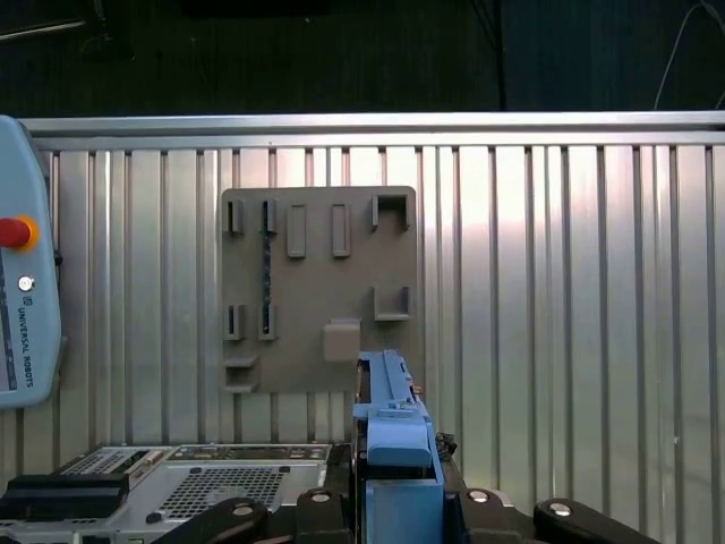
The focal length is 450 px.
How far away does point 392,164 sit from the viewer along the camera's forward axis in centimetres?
48.6

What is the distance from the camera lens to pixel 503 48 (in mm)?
1322

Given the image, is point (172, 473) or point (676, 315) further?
point (676, 315)

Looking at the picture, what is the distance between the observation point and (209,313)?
19.03 inches

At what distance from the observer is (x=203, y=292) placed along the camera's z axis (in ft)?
1.59

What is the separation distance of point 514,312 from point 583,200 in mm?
144

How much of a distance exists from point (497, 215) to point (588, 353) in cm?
17.8

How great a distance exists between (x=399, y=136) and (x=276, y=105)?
3.106ft

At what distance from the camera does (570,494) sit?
481 millimetres

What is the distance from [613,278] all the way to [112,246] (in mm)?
546

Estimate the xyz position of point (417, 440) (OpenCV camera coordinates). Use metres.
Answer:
(0.015, 0.045, 0.124)

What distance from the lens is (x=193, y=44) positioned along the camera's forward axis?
1.32m

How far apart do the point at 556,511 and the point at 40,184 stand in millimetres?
526

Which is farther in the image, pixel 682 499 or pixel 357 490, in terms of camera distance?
pixel 682 499

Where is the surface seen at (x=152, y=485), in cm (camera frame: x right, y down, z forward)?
(-17.9, 17.8, 37.9)

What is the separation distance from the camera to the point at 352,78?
4.322 feet

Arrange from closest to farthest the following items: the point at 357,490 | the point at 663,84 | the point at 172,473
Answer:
the point at 357,490 → the point at 172,473 → the point at 663,84

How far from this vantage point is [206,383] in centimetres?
48.2

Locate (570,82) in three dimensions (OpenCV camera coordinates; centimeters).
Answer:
(62.1, -58.3, 132.8)

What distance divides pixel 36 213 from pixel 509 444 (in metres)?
0.54

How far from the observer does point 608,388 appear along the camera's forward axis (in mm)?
482

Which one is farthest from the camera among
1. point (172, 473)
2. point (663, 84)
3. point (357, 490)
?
point (663, 84)

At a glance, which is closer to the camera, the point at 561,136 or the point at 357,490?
the point at 357,490
